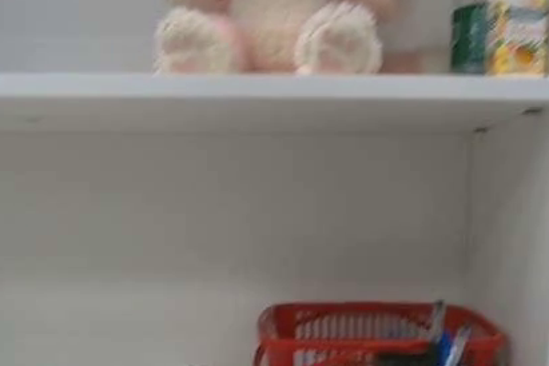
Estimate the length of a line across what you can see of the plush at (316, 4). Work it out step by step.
True size ≈ 23.0 cm
Edges: (172, 4), (402, 4)
Size in the image = 402 - 172 = 230 px
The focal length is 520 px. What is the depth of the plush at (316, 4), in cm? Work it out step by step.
Depth = focal length · true size / size in the image = 520 · 23.0 / 230 = 52.0 cm
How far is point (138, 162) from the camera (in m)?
0.64
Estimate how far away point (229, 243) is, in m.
0.66
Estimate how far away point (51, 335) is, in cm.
67.1
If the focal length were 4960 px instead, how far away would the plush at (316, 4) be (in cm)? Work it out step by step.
Depth = focal length · true size / size in the image = 4960 · 23.0 / 230 = 496.0 cm
